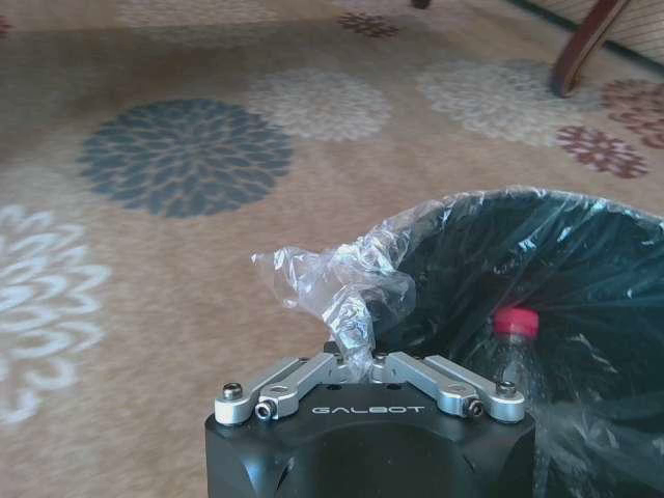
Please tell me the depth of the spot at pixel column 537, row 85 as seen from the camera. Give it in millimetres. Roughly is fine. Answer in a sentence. The depth of the spot at pixel column 537, row 85 is 1185 millimetres.
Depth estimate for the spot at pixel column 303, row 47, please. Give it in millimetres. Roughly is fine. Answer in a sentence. From the viewpoint of this photo, the spot at pixel column 303, row 47 is 1140 millimetres away.
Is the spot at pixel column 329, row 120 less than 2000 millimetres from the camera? Yes.
